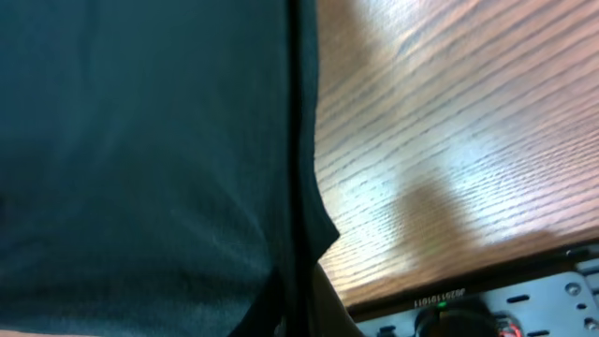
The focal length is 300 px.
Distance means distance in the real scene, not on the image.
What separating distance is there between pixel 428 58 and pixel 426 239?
0.15m

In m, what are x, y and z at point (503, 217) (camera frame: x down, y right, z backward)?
(0.040, 0.164, -0.239)

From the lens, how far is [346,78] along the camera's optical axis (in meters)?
0.22

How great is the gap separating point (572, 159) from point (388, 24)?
15.8 centimetres

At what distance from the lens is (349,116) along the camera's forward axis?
23.5cm

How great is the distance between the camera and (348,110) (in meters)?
0.23

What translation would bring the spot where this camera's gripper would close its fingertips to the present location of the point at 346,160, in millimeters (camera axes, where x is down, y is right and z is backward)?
(-40, 41, -156)

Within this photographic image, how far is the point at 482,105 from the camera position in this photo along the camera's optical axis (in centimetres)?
20.8

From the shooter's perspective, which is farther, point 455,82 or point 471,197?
point 471,197

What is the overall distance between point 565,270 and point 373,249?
0.478 feet

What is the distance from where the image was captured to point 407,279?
284 mm

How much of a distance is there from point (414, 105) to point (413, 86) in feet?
0.04

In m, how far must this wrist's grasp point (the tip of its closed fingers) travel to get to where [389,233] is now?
0.20

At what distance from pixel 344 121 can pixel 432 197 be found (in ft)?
0.31

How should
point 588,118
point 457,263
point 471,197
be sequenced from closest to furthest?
point 588,118 < point 471,197 < point 457,263

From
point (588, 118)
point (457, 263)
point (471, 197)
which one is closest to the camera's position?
point (588, 118)

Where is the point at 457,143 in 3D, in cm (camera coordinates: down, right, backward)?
(-1.7, 11.9, -22.3)

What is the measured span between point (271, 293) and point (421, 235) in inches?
8.96

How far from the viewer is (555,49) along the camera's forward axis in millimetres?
185

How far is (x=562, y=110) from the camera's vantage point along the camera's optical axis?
198mm

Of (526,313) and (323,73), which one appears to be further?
(526,313)

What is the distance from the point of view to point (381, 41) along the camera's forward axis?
0.678ft

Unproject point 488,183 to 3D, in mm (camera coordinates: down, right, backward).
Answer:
(12, 146, -230)

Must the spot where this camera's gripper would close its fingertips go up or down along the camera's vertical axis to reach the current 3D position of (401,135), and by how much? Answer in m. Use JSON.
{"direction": "up", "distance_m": 0.059}

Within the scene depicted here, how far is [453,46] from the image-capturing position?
0.647 ft

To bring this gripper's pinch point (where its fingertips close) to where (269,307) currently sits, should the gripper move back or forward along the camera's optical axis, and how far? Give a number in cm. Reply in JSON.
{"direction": "back", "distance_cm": 3.1}

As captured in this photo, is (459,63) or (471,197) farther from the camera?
(471,197)
